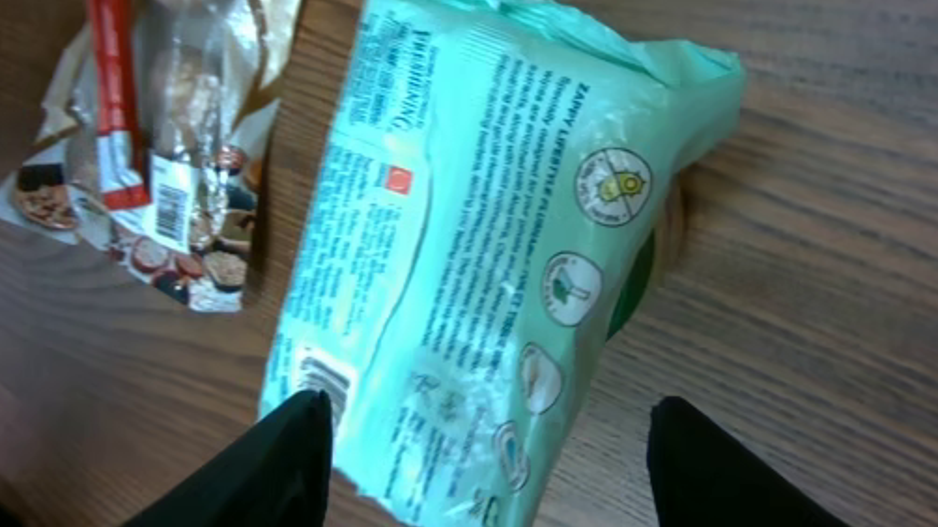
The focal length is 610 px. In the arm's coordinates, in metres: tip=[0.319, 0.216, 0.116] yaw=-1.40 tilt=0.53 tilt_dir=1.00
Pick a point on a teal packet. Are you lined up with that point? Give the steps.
Teal packet: pixel (524, 122)
Spot straight below the gripper: (529, 391)
Error right in the picture: about -0.001 m
Error up in the picture: about 0.048 m
Picture right, in the arm's axes = (cos(yaw), sin(yaw)) = (cos(-1.40), sin(-1.40)) = (0.170, -0.985)
Picture up, in the arm's axes = (-sin(yaw), cos(yaw)) = (0.985, 0.170)
Move = error right * picture right + error up * picture up = -0.001 * (0.170, -0.985) + 0.048 * (0.985, 0.170) = (0.047, 0.009) m
New position = tip + move = (0.319, 0.216) + (0.047, 0.009) = (0.366, 0.225) m
Distance to move = sqrt(0.047^2 + 0.009^2) = 0.048 m
Lined up (within 0.02 m)? 0.048 >= 0.02, so no
